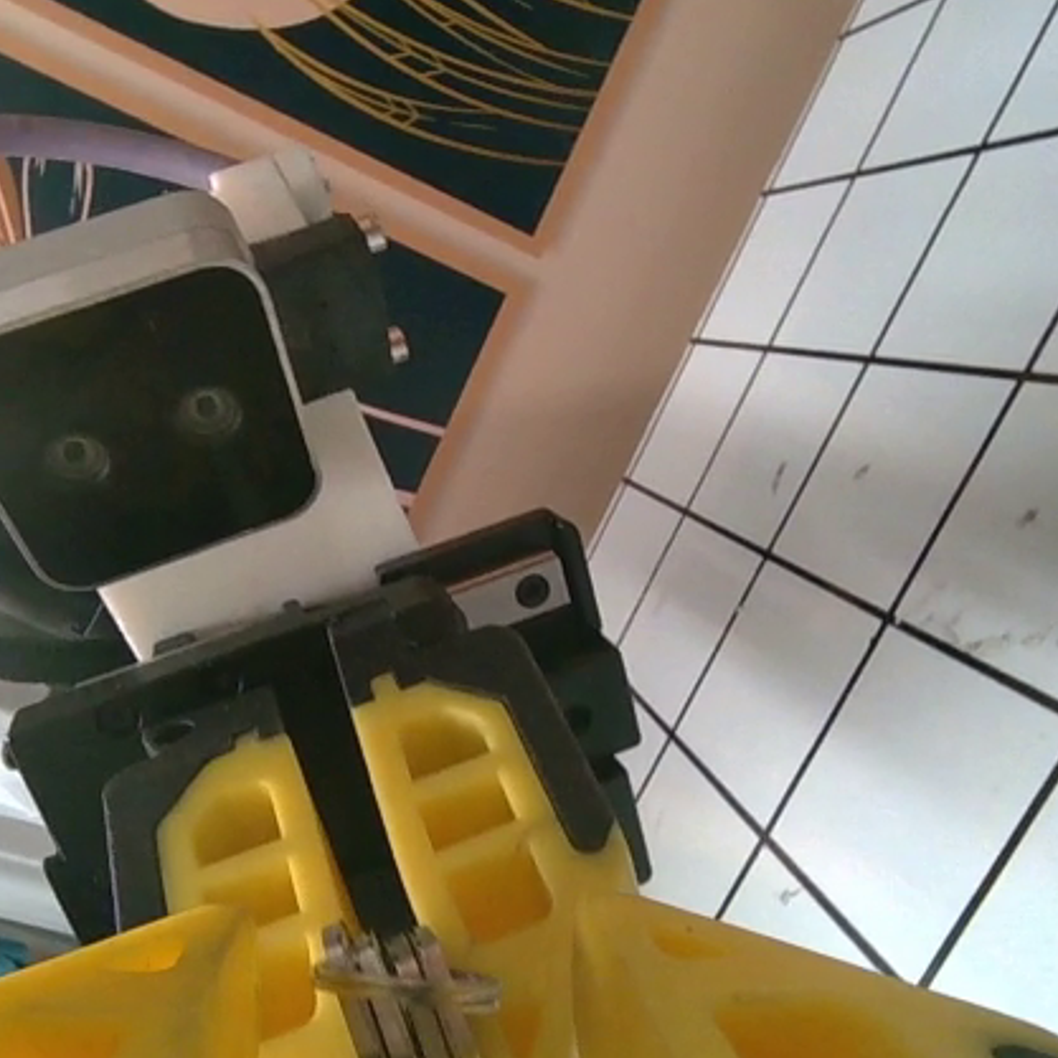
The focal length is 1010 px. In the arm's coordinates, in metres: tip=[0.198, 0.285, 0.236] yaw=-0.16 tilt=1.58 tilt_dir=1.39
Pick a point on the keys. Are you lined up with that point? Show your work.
Keys: at (412, 1049)
Where the gripper would land, going straight down: (476, 975)
Error right in the image ≈ -0.011 m
Error up in the image ≈ -0.002 m
Image right, in the arm's axes = (cos(yaw), sin(yaw)) = (cos(-0.16), sin(-0.16)) = (0.987, -0.159)
Image up, in the arm's axes = (-sin(yaw), cos(yaw)) = (0.159, 0.987)
Move = error right * image right + error up * image up = -0.011 * (0.987, -0.159) + (-0.002) * (0.159, 0.987) = (-0.011, 0.000) m
Goal = tip + move = (0.198, 0.285) + (-0.011, 0.000) = (0.187, 0.285) m
Length of the move = sqrt((-0.011)^2 + 0.000^2) = 0.011 m
Lined up (within 0.02 m)? 0.011 < 0.02, so yes
